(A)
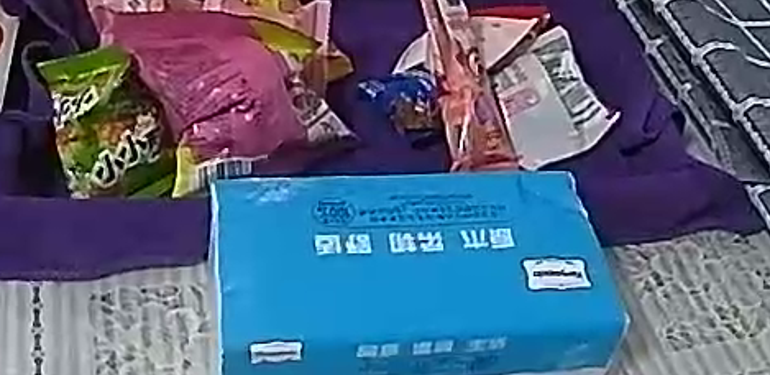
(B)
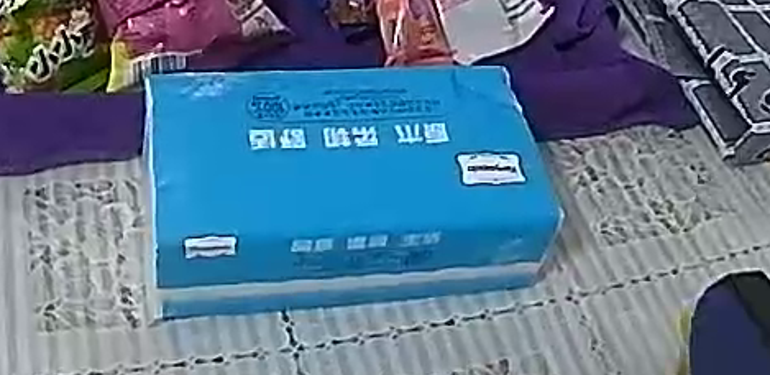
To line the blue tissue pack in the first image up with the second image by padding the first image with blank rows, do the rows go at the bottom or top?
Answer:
bottom
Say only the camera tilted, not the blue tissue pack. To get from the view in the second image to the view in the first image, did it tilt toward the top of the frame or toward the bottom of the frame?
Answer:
toward the top of the frame
